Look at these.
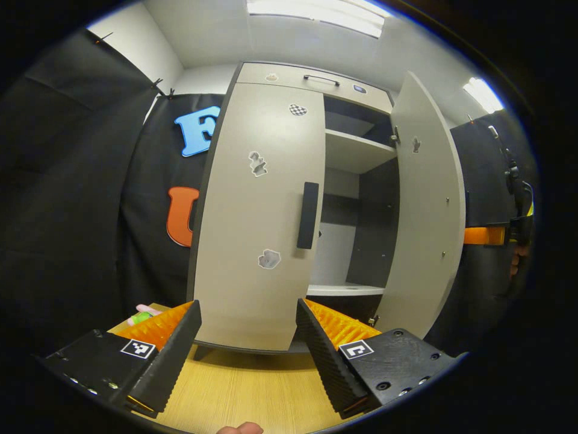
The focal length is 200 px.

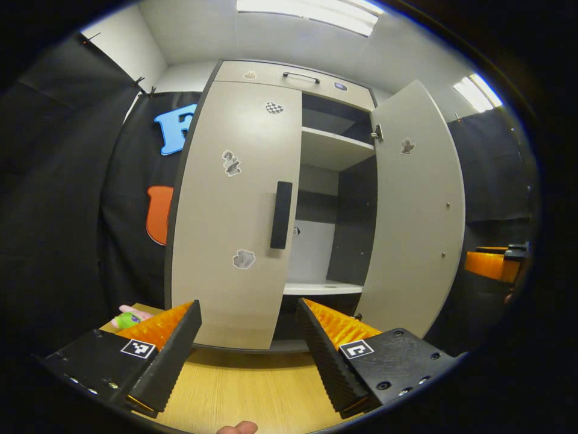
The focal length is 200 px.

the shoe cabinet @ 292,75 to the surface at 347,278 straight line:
74 cm
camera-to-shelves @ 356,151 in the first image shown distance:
52 cm
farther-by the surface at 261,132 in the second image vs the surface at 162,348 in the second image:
33 cm
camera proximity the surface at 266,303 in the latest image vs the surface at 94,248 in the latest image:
The surface at 266,303 in the latest image
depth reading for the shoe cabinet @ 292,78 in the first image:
43 cm
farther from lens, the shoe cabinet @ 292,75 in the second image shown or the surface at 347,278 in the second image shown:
The surface at 347,278 in the second image shown
